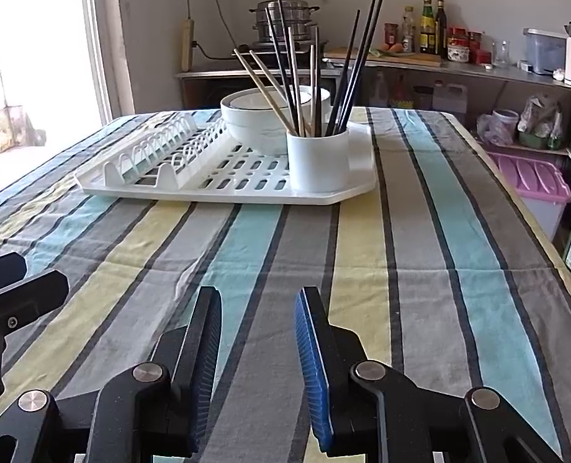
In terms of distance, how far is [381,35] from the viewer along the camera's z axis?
4.985 ft

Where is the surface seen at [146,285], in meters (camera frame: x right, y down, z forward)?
(-0.110, 0.044, 0.290)

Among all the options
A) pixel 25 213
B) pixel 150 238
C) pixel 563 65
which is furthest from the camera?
pixel 563 65

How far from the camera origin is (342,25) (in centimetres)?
156.3

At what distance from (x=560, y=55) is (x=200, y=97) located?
156.3 centimetres

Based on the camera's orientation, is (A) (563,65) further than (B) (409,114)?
Yes

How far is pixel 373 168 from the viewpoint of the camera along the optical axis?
42.1cm

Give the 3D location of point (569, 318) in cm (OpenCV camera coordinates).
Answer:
(21.5, 7.0, 22.5)

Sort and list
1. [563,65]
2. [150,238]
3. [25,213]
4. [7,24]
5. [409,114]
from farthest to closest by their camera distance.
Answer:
[7,24] → [563,65] → [409,114] → [25,213] → [150,238]

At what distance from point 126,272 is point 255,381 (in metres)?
0.158

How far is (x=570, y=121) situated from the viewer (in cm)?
128.7

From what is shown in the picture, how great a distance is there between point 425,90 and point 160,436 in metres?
1.696

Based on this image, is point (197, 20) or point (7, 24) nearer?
point (197, 20)

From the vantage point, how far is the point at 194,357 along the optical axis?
3.40 inches

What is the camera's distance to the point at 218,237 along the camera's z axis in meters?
0.348

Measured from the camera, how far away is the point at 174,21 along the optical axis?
1361mm

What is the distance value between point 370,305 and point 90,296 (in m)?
0.215

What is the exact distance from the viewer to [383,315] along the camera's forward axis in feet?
0.841

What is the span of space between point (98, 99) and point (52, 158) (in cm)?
85.4

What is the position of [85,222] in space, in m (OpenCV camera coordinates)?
(-0.218, -0.008, 0.379)

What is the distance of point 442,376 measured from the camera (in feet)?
0.676

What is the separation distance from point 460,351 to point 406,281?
78 millimetres
